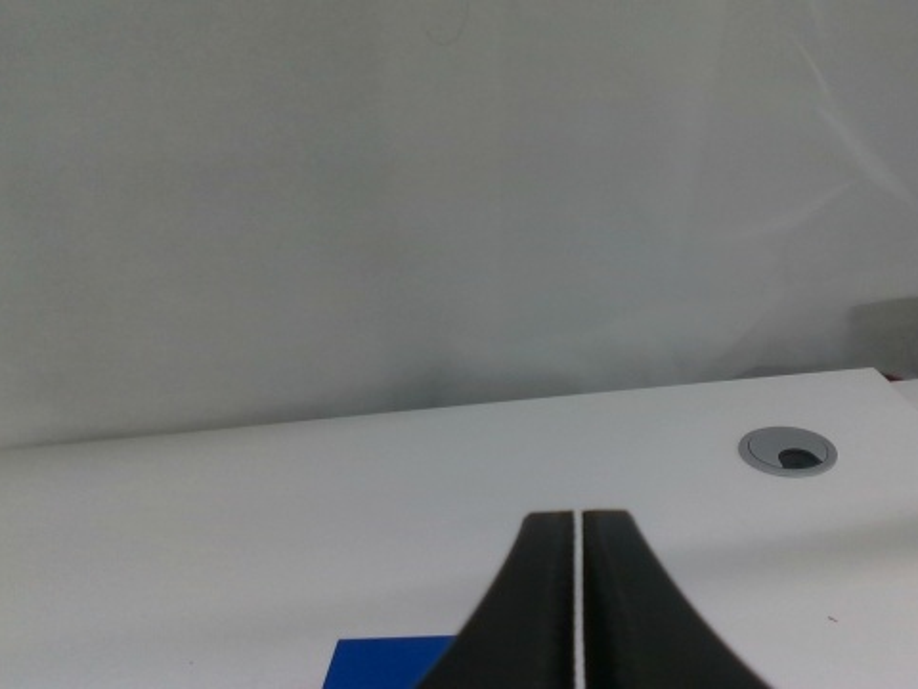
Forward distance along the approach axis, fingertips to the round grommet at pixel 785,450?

approx. 38 centimetres

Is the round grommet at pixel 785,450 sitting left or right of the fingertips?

right

